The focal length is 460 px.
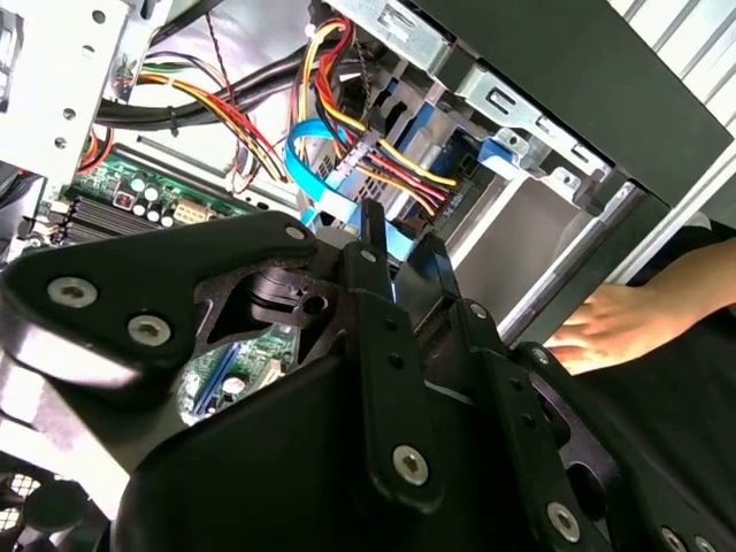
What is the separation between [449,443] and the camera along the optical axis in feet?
0.267

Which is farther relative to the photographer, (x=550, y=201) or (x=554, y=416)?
(x=550, y=201)

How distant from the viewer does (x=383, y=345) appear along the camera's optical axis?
0.283ft

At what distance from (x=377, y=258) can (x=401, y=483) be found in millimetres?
67

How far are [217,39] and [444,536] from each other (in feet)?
0.952

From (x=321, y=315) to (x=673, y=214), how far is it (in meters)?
0.464

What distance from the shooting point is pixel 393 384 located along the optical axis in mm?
78

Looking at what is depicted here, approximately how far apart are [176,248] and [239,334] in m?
0.027

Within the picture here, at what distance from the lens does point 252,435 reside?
0.066m

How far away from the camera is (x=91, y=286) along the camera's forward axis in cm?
6.9

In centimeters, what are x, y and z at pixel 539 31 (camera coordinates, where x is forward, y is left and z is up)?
(14.7, -5.6, 7.9)

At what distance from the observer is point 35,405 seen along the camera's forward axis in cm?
6.6

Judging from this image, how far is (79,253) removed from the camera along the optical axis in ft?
0.241

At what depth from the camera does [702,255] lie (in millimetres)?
476

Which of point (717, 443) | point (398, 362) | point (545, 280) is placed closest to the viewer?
point (398, 362)

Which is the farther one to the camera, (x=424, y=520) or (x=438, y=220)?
(x=438, y=220)

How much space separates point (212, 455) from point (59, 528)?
13.23 inches

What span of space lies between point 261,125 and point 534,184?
175 millimetres

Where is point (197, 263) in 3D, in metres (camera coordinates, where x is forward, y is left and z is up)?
(0.085, 0.032, 0.002)

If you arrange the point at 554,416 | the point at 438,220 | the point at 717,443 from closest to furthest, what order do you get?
the point at 554,416 → the point at 438,220 → the point at 717,443

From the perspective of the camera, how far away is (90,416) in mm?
64

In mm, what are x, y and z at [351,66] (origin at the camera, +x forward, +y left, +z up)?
(236, 8, 108)
